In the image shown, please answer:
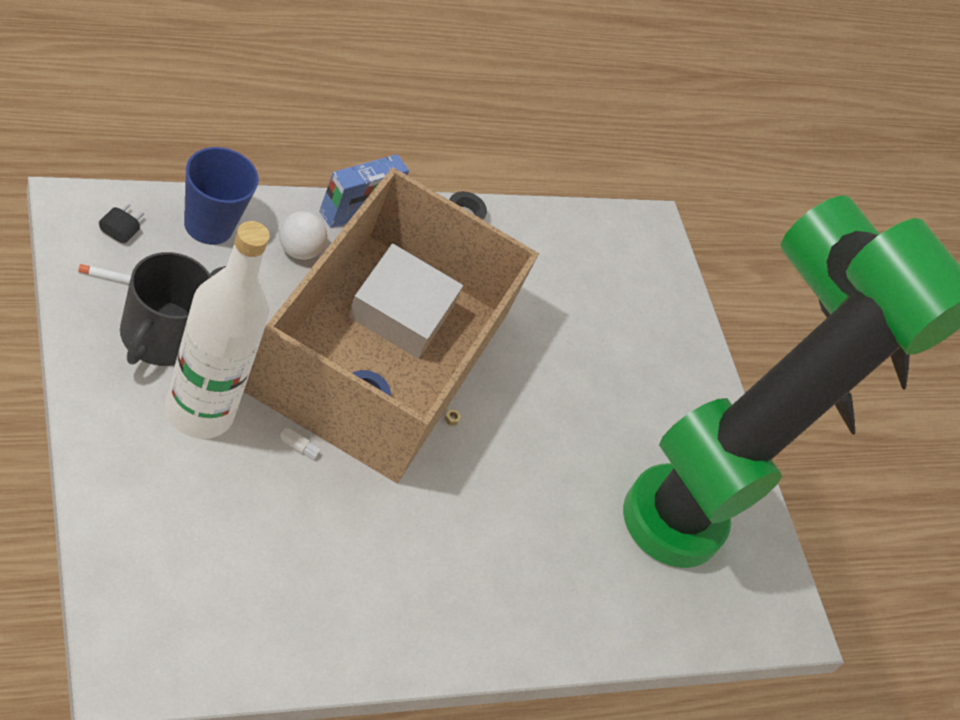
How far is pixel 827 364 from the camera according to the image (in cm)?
161.8

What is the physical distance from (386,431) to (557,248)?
451 mm

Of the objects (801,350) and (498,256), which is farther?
(498,256)

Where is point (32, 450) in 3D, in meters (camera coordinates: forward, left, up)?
(2.709, 0.761, -0.154)

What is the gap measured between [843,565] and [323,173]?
51.55 inches

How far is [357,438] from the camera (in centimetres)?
173.1

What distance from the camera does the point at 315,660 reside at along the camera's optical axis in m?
1.601

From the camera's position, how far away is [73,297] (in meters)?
1.768

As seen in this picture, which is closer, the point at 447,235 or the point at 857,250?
the point at 857,250

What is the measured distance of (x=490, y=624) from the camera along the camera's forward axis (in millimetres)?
1687

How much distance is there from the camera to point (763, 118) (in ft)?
12.589

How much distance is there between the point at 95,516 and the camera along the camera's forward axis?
1.619 m

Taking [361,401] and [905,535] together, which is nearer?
[361,401]

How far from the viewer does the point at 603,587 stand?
1.759 metres

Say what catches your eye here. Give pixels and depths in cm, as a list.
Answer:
- charger [120,224]: 181.9 cm
- box [355,188]: 190.0 cm

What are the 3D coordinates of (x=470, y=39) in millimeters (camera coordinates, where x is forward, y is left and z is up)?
(3677, 22, 739)

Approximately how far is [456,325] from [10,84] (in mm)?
1633

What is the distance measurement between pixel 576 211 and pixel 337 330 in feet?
1.350
